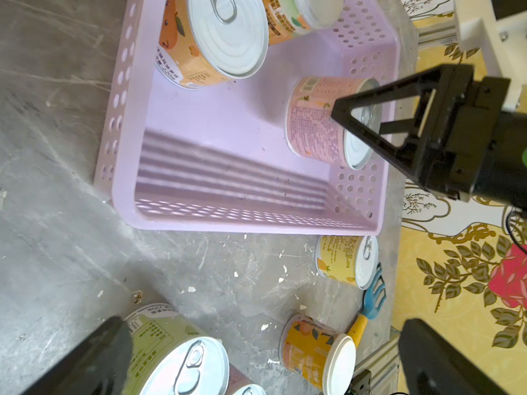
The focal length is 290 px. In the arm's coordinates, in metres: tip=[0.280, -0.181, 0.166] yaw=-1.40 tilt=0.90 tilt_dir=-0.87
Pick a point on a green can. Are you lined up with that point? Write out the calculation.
Green can: pixel (174, 388)
Going straight down, the gripper lands at: (95, 238)
Error right in the image: about 0.025 m
Error up in the image: about -0.088 m
Image right, in the arm's axes = (cos(yaw), sin(yaw)) = (cos(-1.40), sin(-1.40)) = (0.170, -0.985)
Image up, in the arm's axes = (-sin(yaw), cos(yaw)) = (0.985, 0.170)
Move = error right * image right + error up * image up = 0.025 * (0.170, -0.985) + (-0.088) * (0.985, 0.170) = (-0.082, -0.040) m
Goal = tip + move = (0.280, -0.181) + (-0.082, -0.040) = (0.198, -0.221) m
Distance to move = sqrt((-0.082)^2 + (-0.040)^2) = 0.091 m
Lined up (within 0.02 m)? 0.091 >= 0.02, so no
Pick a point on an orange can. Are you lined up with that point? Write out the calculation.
Orange can: pixel (316, 351)
Going straight down, the gripper lands at: (95, 238)
Error right in the image: about 0.213 m
Error up in the image: about -0.160 m
Image right, in the arm's axes = (cos(yaw), sin(yaw)) = (cos(-1.40), sin(-1.40)) = (0.170, -0.985)
Image up, in the arm's axes = (-sin(yaw), cos(yaw)) = (0.985, 0.170)
Move = error right * image right + error up * image up = 0.213 * (0.170, -0.985) + (-0.160) * (0.985, 0.170) = (-0.121, -0.237) m
Goal = tip + move = (0.280, -0.181) + (-0.121, -0.237) = (0.159, -0.418) m
Distance to move = sqrt((-0.121)^2 + (-0.237)^2) = 0.266 m
Lined up (within 0.02 m)? 0.266 >= 0.02, so no
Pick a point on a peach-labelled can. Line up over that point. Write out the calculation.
Peach-labelled can: pixel (319, 140)
Going straight down, the gripper lands at: (95, 238)
Error right in the image: about 0.154 m
Error up in the image: about 0.068 m
Image right, in the arm's axes = (cos(yaw), sin(yaw)) = (cos(-1.40), sin(-1.40)) = (0.170, -0.985)
Image up, in the arm's axes = (-sin(yaw), cos(yaw)) = (0.985, 0.170)
Move = error right * image right + error up * image up = 0.154 * (0.170, -0.985) + 0.068 * (0.985, 0.170) = (0.093, -0.140) m
Goal = tip + move = (0.280, -0.181) + (0.093, -0.140) = (0.373, -0.321) m
Distance to move = sqrt(0.093^2 + (-0.140)^2) = 0.168 m
Already lined up (within 0.02 m)? 0.168 >= 0.02, so no
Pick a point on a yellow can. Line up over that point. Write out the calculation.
Yellow can: pixel (347, 255)
Going straight down, the gripper lands at: (95, 238)
Error right in the image: about 0.289 m
Error up in the image: about -0.071 m
Image right, in the arm's axes = (cos(yaw), sin(yaw)) = (cos(-1.40), sin(-1.40)) = (0.170, -0.985)
Image up, in the arm's axes = (-sin(yaw), cos(yaw)) = (0.985, 0.170)
Move = error right * image right + error up * image up = 0.289 * (0.170, -0.985) + (-0.071) * (0.985, 0.170) = (-0.021, -0.297) m
Goal = tip + move = (0.280, -0.181) + (-0.021, -0.297) = (0.259, -0.478) m
Distance to move = sqrt((-0.021)^2 + (-0.297)^2) = 0.298 m
Already lined up (within 0.02 m)? 0.298 >= 0.02, so no
